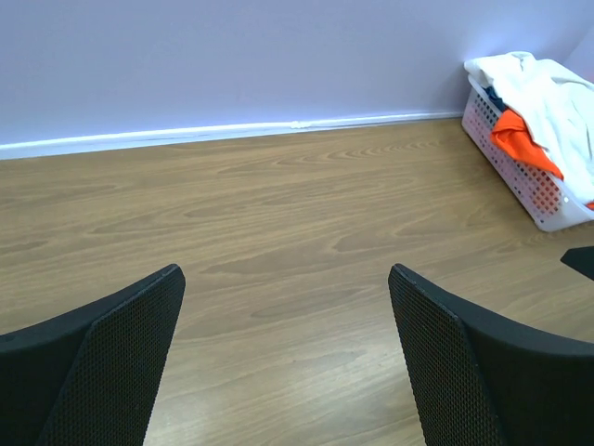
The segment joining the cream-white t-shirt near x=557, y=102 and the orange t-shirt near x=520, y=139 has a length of 12.4 centimeters.
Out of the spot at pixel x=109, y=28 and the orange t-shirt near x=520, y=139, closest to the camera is the spot at pixel x=109, y=28.
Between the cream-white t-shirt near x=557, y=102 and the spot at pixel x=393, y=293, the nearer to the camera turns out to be the spot at pixel x=393, y=293.
